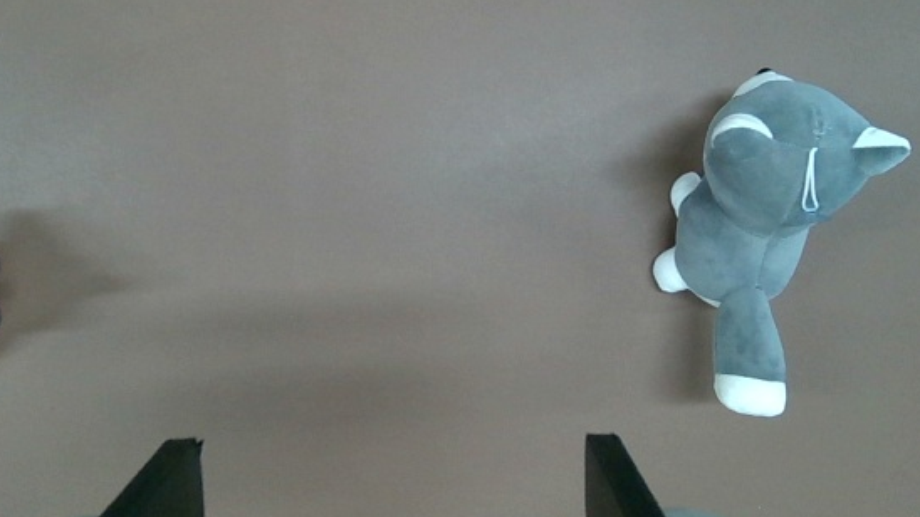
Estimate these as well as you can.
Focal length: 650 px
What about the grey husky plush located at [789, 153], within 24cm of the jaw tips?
no
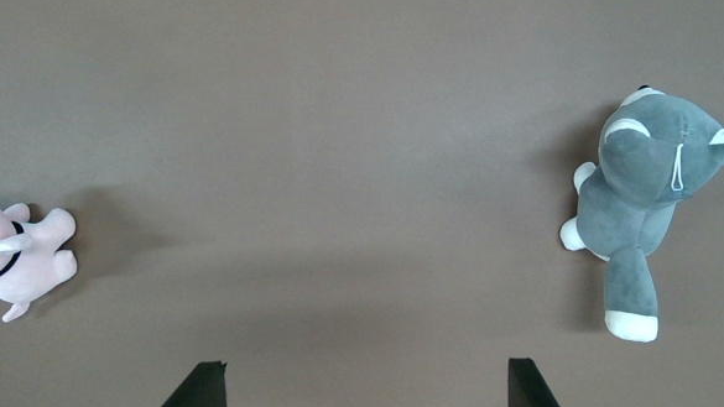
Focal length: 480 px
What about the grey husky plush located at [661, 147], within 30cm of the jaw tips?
no
